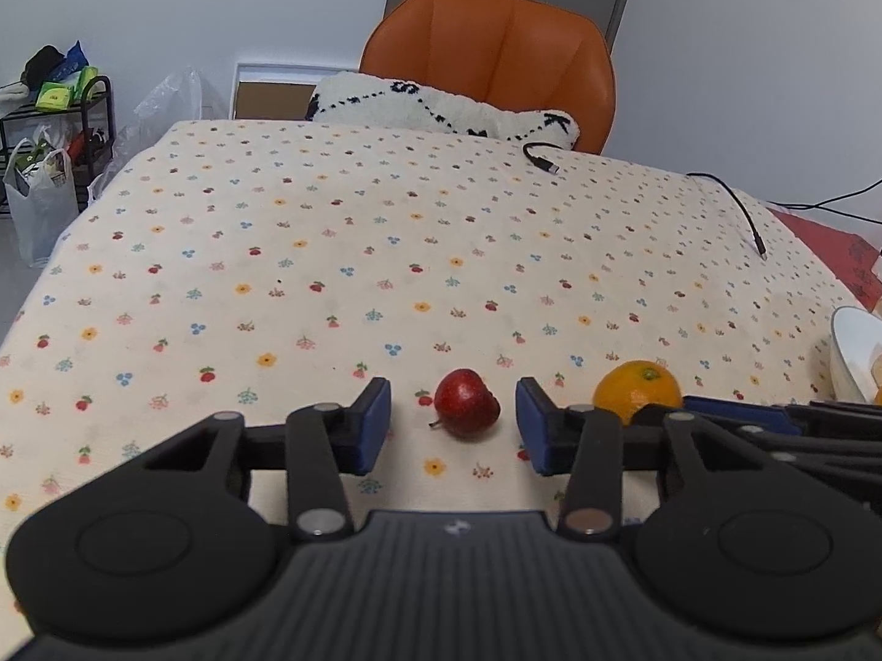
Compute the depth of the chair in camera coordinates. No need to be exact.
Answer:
32 inches
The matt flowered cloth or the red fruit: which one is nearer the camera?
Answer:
the red fruit
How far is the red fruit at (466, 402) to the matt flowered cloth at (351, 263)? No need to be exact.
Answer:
4 inches
